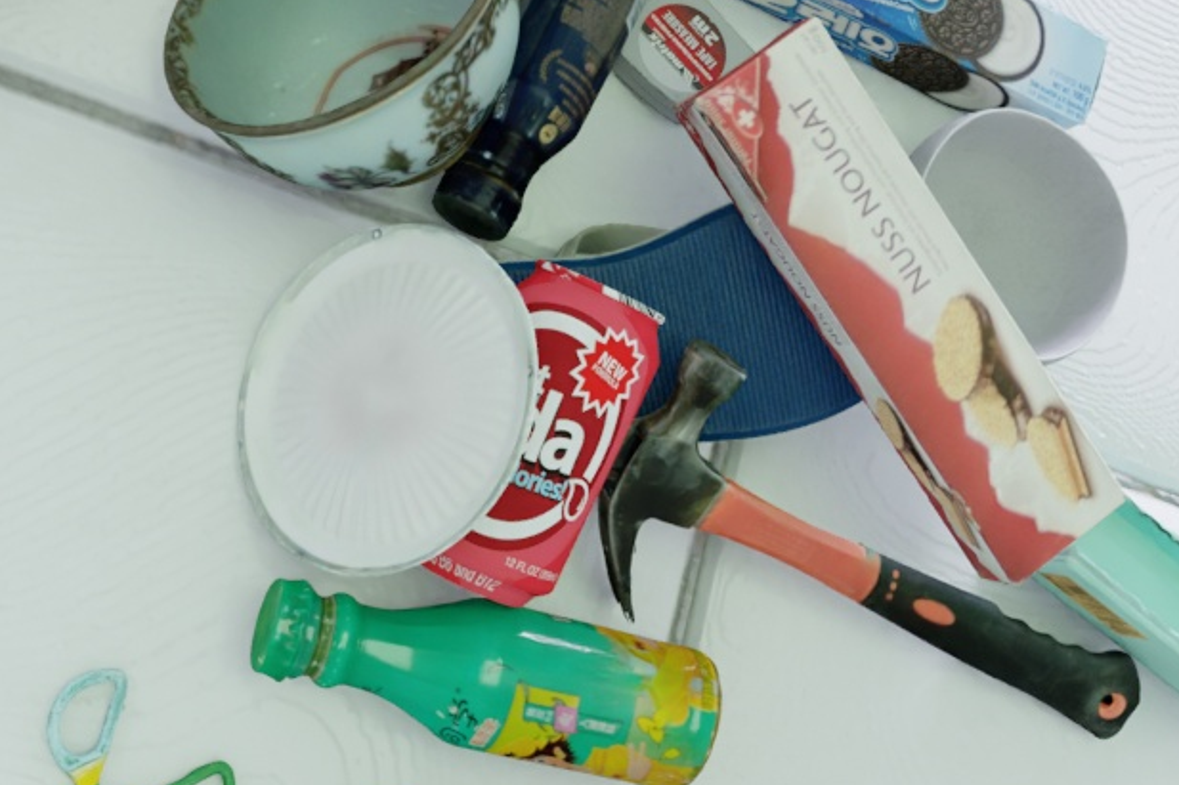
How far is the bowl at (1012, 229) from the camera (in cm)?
91.7
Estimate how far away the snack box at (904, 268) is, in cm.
81.4
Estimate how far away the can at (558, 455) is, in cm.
77.5
